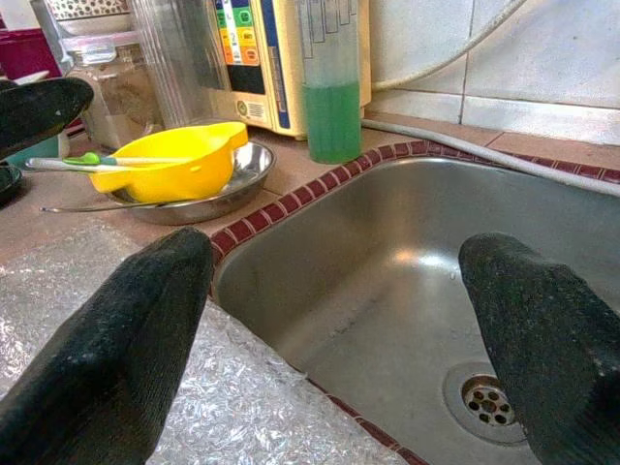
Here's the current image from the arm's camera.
Input: Depth of the point at (209, 50) from the viewer?
A: 998 mm
B: 215 mm
C: 2150 mm
D: 463 mm
Output: D
Input: distance from the point at (445, 44) to the point at (378, 16)?
A: 206 mm
B: 101 mm
Output: B
Input: Give me the range from the camera to the point at (208, 143).
A: 3774 mm
B: 1781 mm
C: 397 mm
D: 841 mm
Output: C
Input: Measure the point at (529, 58) to the point at (208, 143), straight line.
A: 633 mm
B: 351 mm
Output: B
Input: What distance separates the point at (184, 256) from the camera?
A: 41 mm
B: 170 mm
C: 84 mm
D: 20 mm
Output: C
Input: Tell me the depth offset from the point at (116, 282) to the point at (529, 58).
A: 342 mm
B: 1148 mm
C: 627 mm
Output: A
